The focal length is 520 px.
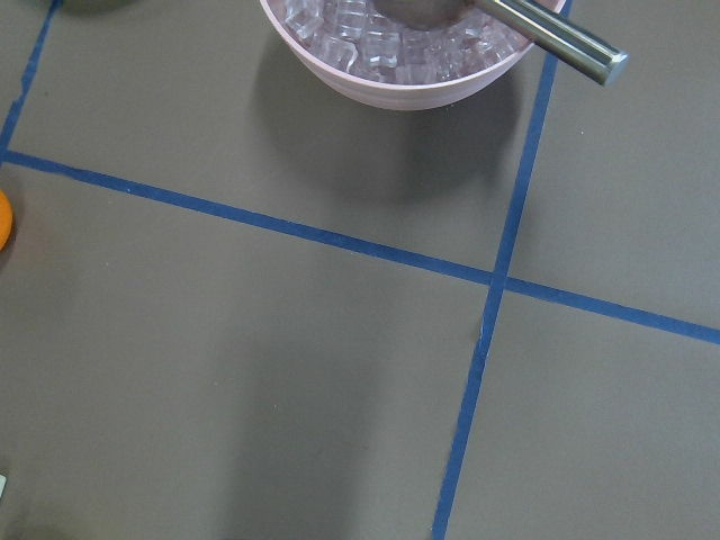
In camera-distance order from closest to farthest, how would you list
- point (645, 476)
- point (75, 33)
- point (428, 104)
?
point (428, 104), point (645, 476), point (75, 33)

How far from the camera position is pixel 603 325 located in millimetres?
369

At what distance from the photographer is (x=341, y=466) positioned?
1.191 feet

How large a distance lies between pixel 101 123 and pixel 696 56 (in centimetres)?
46.3

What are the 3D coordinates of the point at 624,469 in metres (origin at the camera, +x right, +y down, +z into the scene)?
(0.180, 0.137, 0.354)

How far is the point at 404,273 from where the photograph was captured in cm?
38.1

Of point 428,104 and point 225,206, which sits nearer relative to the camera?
point 428,104

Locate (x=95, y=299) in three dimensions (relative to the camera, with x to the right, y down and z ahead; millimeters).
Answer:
(-199, 24, 389)

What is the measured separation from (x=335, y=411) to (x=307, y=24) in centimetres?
26.8

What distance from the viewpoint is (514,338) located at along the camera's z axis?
37.0cm

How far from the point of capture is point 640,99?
39.2 centimetres

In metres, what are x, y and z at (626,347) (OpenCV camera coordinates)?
(0.186, 0.055, 0.366)

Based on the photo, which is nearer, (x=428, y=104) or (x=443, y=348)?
(x=428, y=104)

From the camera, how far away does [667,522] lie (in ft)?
1.14

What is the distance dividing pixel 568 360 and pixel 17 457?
0.40 m

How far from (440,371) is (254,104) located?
248mm

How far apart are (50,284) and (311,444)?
0.23 m

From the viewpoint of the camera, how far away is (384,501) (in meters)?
0.36

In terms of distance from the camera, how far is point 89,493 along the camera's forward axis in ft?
1.21

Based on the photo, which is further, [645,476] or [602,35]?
[602,35]

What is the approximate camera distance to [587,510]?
351mm

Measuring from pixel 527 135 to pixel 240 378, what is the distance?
0.28 m

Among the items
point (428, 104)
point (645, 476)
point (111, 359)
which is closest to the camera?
point (428, 104)
